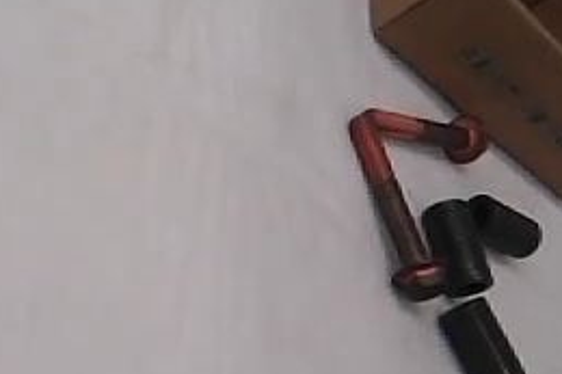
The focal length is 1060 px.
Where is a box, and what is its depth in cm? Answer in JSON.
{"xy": [504, 57], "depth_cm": 46.1}
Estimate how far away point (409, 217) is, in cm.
38.9
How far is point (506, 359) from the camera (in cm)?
38.4
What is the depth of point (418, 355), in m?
0.38
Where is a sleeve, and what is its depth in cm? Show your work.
Pixel: (483, 349)
Endpoints: (459, 363), (506, 337)
Size in pixels = √((506 − 459)² + (363 − 337)²) = 54 px
True size ≈ 1.9 cm
Depth = focal length × true size / size in pixels = 1060 × 1.9 / 54 = 37.3 cm
